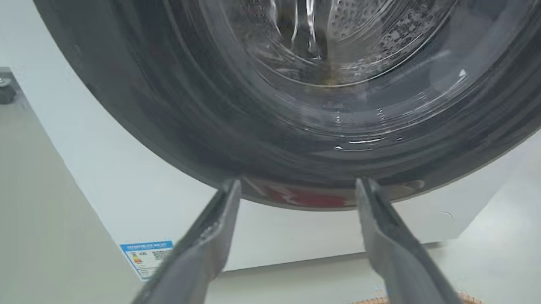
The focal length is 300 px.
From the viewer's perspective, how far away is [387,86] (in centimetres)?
34.3

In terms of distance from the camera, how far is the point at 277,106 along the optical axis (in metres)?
0.311

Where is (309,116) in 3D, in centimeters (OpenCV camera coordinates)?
(4.3, -3.9, 32.6)

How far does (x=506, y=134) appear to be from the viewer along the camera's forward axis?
0.327m

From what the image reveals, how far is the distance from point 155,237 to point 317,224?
0.235 metres

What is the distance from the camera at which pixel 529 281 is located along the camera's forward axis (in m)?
0.571

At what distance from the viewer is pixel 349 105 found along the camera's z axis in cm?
33.9

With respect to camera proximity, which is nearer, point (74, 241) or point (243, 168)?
point (243, 168)

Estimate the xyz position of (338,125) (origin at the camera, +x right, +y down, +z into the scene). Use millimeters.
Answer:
(78, -30, 333)

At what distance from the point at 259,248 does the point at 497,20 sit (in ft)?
1.399

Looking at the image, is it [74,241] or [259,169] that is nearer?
[259,169]

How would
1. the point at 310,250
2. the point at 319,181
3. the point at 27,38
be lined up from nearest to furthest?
the point at 27,38, the point at 319,181, the point at 310,250

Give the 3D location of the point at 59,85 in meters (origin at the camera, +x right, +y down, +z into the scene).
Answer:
(-0.176, -0.056, 0.262)

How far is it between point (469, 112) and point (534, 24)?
0.102 metres

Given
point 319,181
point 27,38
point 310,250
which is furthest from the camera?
point 310,250

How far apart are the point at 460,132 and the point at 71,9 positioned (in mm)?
384

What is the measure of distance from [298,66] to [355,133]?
0.098 metres

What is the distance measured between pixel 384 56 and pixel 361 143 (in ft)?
0.337

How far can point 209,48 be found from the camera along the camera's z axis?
0.261 meters

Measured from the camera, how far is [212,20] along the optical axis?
0.835 ft

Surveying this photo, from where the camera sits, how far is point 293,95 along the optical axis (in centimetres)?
32.2

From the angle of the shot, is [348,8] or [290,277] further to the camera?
[290,277]

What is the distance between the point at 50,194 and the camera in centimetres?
65.9
